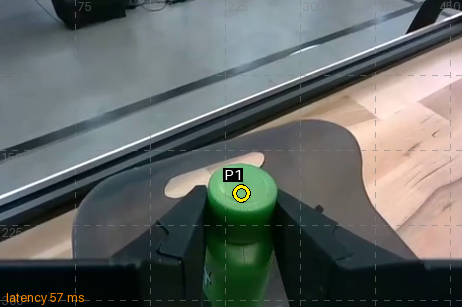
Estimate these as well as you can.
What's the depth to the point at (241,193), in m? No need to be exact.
0.09 m

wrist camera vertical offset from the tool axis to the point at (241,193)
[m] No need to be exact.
0.01 m up

